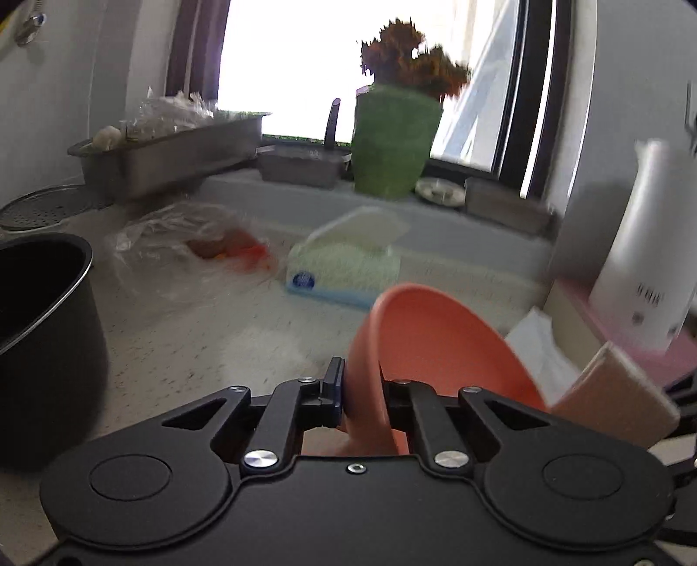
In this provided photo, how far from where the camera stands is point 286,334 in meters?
0.317

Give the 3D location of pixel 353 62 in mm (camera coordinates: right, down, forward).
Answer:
(-5, -434, 523)

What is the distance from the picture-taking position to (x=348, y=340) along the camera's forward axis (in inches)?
12.78

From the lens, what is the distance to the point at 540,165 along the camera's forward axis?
1.438 feet

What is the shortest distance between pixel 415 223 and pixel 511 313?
183 mm

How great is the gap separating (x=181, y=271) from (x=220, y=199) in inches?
6.89

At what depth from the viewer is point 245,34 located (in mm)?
521

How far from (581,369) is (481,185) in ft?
1.018

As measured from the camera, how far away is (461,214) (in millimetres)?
431

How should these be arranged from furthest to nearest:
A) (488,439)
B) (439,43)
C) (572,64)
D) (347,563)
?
(439,43)
(572,64)
(488,439)
(347,563)

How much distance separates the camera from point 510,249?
1.342 ft

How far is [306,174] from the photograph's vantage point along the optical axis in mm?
431

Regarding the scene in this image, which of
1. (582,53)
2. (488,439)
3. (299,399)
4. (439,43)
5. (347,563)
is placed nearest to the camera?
(347,563)

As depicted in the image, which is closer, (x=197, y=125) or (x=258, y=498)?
(x=258, y=498)

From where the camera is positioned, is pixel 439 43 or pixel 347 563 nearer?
pixel 347 563

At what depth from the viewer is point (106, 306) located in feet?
0.964

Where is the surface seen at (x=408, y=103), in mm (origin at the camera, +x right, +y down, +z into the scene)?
(65, -229, 359)

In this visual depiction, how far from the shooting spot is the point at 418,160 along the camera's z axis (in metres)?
0.415

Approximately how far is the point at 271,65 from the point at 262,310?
1.771 feet

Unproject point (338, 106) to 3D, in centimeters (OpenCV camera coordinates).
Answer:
(-3.0, -29.5, 47.7)

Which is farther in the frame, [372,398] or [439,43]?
[439,43]

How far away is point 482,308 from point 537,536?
0.409 meters

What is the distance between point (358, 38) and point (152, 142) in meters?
0.435
